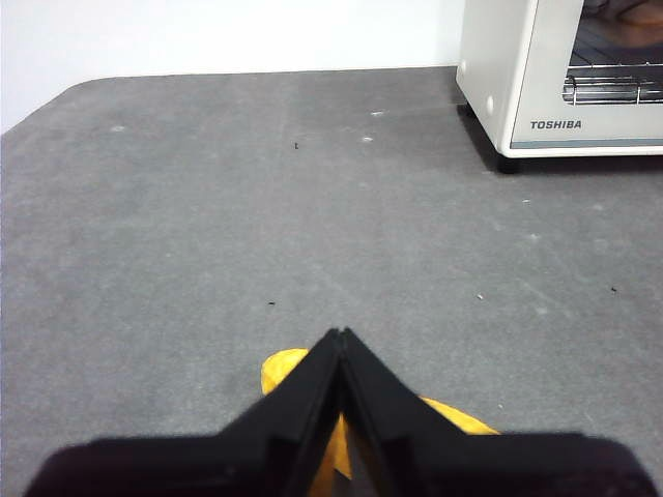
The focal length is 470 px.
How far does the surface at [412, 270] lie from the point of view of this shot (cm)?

approx. 31.5cm

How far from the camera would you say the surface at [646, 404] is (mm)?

approx. 229mm

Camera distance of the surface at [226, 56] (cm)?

approx. 68.0cm

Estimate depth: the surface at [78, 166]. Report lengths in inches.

approx. 18.0in

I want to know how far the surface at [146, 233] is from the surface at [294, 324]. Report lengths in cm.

approx. 15.6cm

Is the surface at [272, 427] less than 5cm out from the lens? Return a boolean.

false

